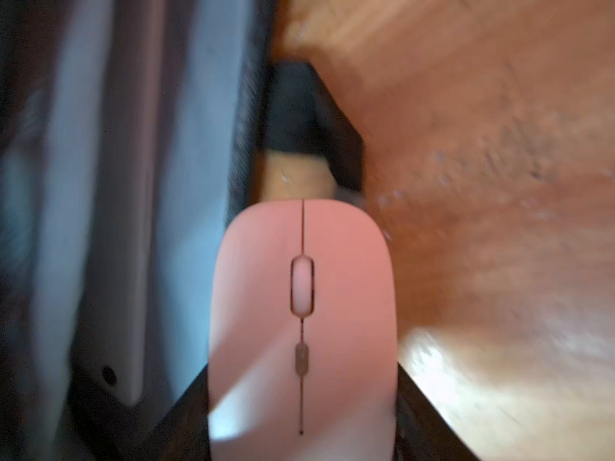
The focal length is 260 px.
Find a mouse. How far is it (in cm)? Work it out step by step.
Location: (305, 365)
Edges: (209, 330), (396, 330)
Size in the image = 396 − 209 = 187 px
Physical size ≈ 4.9 cm
Depth = focal length × physical size / size in the image = 260 × 4.9 / 187 = 6.8 cm
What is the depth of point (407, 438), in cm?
6.0
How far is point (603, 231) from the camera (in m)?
0.080
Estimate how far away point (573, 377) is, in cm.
8.9
